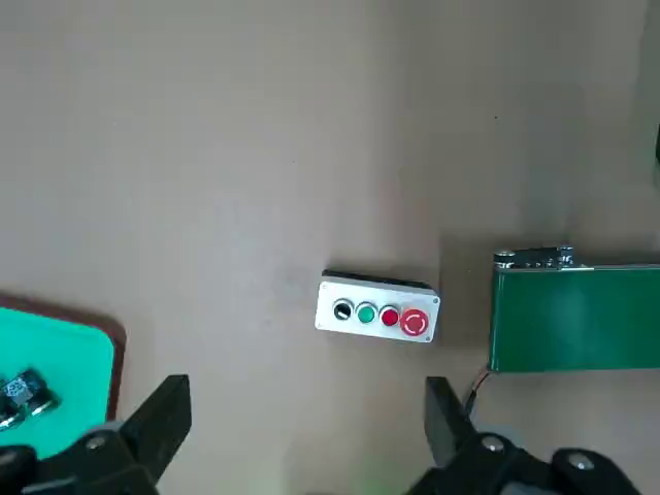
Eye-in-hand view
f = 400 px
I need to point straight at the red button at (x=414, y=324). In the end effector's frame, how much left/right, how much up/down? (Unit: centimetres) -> right 11.4 cm, then down 9.5 cm
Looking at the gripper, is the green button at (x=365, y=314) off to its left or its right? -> right
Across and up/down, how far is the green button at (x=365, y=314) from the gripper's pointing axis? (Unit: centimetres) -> right 4.8 cm, then down 8.4 cm
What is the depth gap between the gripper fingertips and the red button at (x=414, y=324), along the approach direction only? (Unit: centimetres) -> about 38.2 cm
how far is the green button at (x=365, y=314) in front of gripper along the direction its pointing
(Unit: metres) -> about 0.392 m
